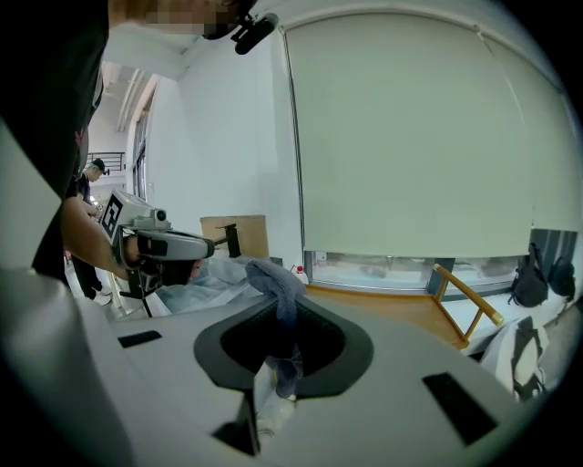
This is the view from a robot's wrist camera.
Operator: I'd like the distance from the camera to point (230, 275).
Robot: Approx. 63.1 cm.
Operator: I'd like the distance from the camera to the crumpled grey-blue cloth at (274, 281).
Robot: Approx. 10.5 cm.
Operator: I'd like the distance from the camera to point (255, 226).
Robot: Approx. 68.6 cm.
